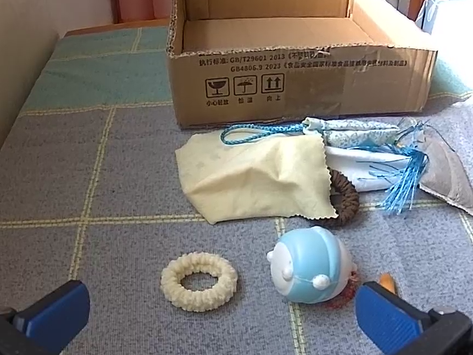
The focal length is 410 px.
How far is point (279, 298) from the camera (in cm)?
24.9
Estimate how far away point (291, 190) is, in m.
0.28
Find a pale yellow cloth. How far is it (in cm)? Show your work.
Pixel: (278, 174)
Edges: (179, 178), (328, 172)
Size in the image = sqrt((328 - 179)**2 + (178 - 172)**2) = 149 px
True size ~ 11.3 cm
Depth = focal length * true size / size in the image = 410 * 11.3 / 149 = 31.1 cm
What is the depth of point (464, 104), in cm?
39.9
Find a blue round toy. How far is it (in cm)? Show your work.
Pixel: (311, 266)
Edges: (288, 230), (329, 299)
Size in the image = sqrt((329 - 288)**2 + (299 - 230)**2) = 80 px
True size ~ 4.6 cm
Depth = focal length * true size / size in the image = 410 * 4.6 / 80 = 23.6 cm
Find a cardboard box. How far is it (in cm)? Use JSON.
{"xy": [366, 48], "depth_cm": 32.5}
